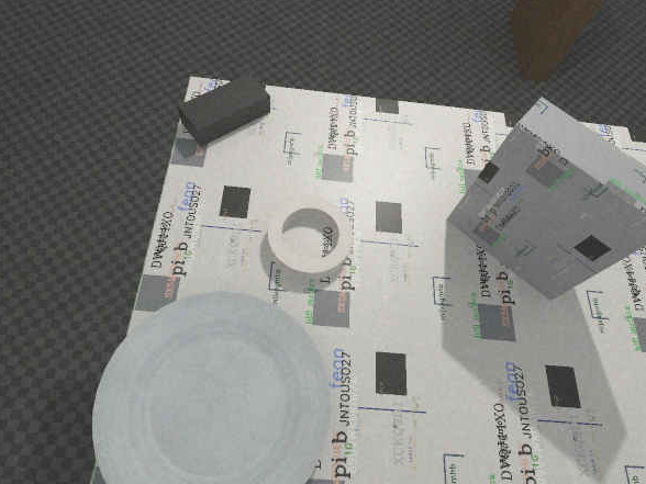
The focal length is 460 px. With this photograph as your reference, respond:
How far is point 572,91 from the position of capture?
79.97 inches

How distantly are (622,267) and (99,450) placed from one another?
2.312ft

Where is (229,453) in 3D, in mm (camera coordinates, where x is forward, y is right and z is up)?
(497, -101, -229)

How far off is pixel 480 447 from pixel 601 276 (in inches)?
12.03

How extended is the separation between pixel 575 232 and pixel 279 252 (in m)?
0.345

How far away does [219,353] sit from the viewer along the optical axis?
1.776 ft

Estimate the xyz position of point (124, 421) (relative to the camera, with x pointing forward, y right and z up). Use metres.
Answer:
(0.492, -0.212, -0.193)

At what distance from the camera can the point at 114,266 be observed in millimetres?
1456

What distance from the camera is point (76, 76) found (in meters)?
1.769

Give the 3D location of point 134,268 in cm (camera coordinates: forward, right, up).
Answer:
(146.0, -60.0, -8.4)

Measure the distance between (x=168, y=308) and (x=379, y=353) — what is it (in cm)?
25.9

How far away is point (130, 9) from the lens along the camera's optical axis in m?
1.958

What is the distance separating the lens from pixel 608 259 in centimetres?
51.0

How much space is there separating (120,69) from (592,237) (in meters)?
1.833

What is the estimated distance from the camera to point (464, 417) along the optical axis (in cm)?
54.5

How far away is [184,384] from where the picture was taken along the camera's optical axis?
1.714ft

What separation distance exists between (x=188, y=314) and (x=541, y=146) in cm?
43.2

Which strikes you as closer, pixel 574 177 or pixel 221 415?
pixel 574 177

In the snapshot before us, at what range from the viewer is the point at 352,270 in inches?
24.06
